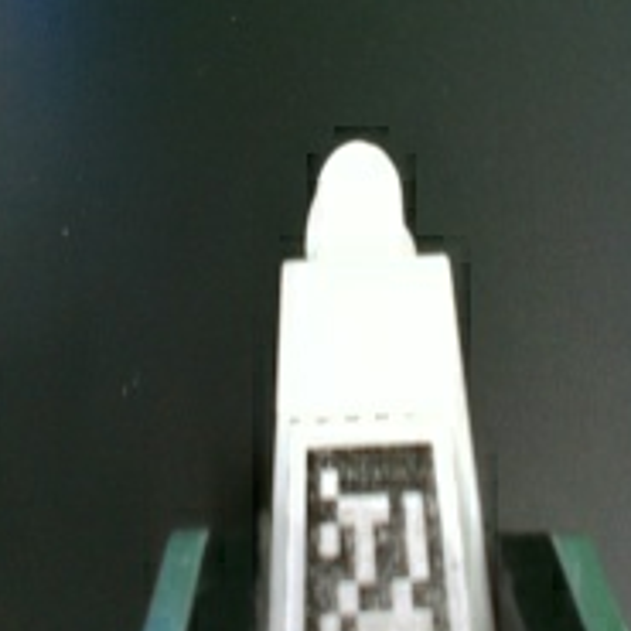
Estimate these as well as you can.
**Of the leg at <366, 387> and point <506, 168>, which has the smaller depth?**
The leg at <366, 387> is nearer the lens.

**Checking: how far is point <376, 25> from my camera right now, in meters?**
Looks like 0.176 meters.

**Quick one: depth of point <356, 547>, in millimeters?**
67 millimeters or so.

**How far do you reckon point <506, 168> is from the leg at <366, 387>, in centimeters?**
About 9.0 centimeters.

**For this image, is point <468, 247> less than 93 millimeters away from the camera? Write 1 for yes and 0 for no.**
0

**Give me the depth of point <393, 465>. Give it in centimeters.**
Point <393, 465> sits about 7.1 centimeters away.

